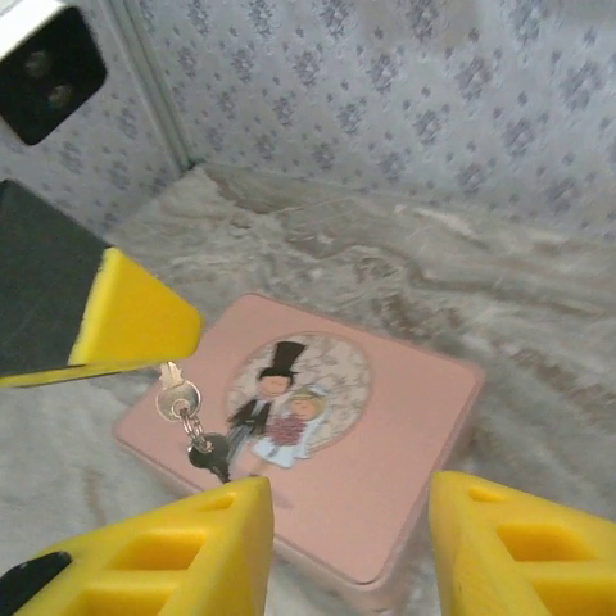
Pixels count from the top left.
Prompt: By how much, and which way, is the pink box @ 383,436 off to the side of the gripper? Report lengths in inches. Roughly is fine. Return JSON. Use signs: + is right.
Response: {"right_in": 1}

